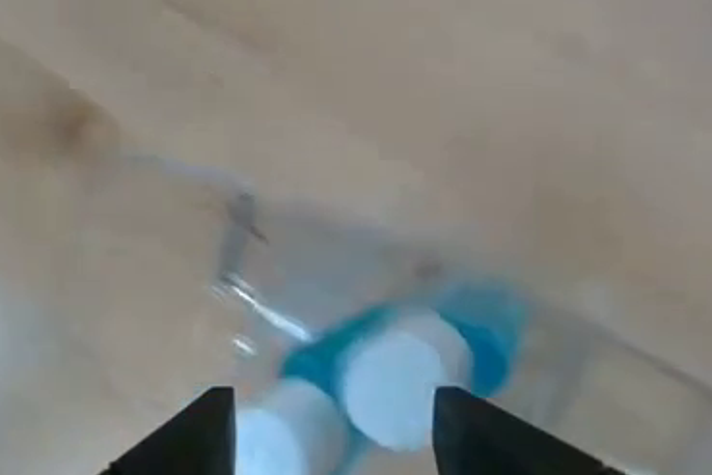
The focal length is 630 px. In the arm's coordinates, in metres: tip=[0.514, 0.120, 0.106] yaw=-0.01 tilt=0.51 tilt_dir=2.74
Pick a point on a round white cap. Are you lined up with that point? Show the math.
Round white cap: pixel (415, 360)
Spot straight below the gripper: (395, 372)
Error right in the picture ≈ 0.004 m
Error up in the picture ≈ 0.003 m
Picture right, in the arm's axes = (cos(yaw), sin(yaw)) = (cos(-0.01), sin(-0.01)) = (1.000, -0.010)
Picture up, in the arm's axes = (-sin(yaw), cos(yaw)) = (0.010, 1.000)
Move = error right × picture right + error up × picture up = 0.004 × (1.000, -0.010) + 0.003 × (0.010, 1.000) = (0.004, 0.003) m
Goal = tip + move = (0.514, 0.120) + (0.004, 0.003) = (0.518, 0.123) m
Length of the move = √(0.004² + 0.003²) = 0.005 m
Lined up (within 0.02 m)? 0.005 < 0.02, so yes
